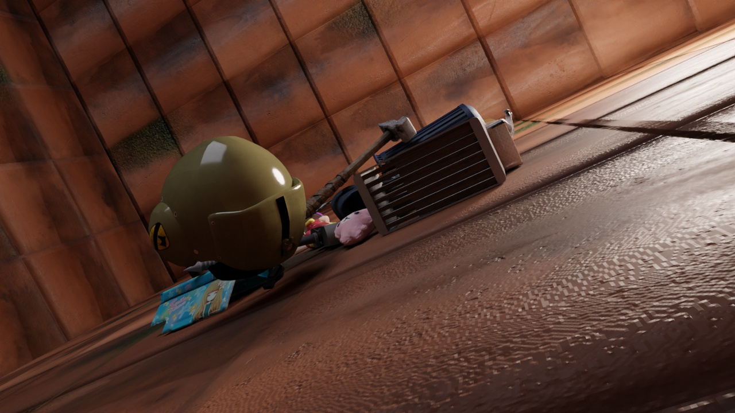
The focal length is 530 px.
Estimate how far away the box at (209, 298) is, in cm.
103.3
